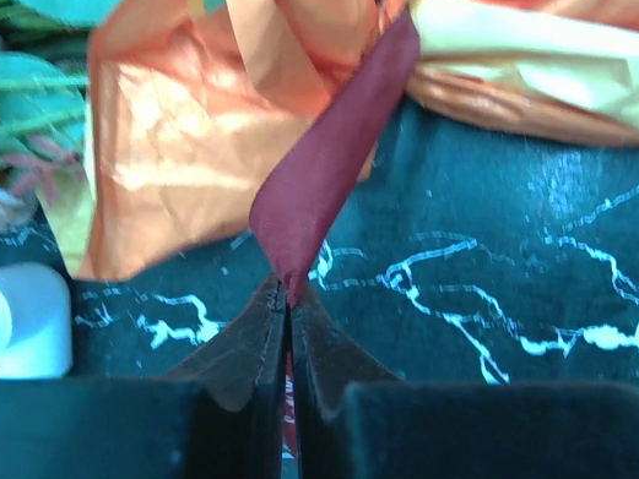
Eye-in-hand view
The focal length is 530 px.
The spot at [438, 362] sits 22.2 cm from the camera.
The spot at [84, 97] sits 19.6 cm from the camera.
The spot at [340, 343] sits 9.6 cm from the camera.
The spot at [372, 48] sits 17.8 cm from the camera.
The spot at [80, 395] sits 3.2 cm from the camera.
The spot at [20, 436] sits 3.1 cm from the camera.
